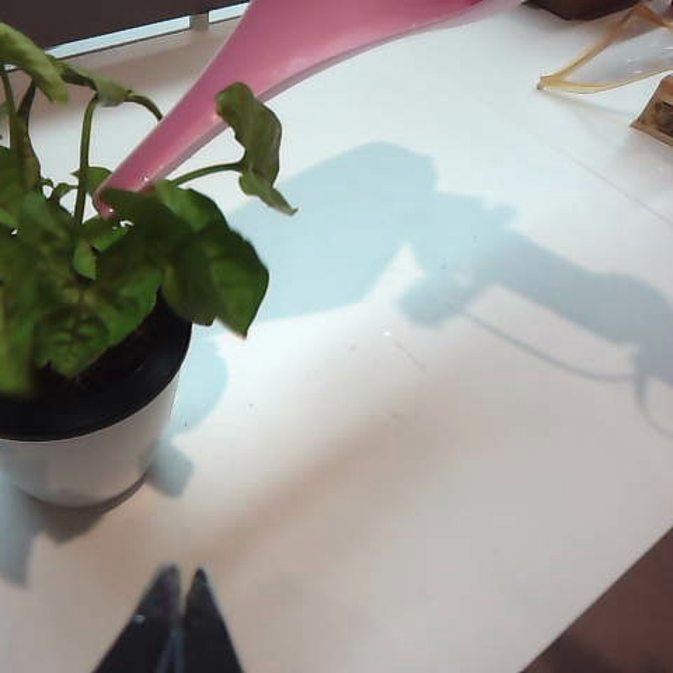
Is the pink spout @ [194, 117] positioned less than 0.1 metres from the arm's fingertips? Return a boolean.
False
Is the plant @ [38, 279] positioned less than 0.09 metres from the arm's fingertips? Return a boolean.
False
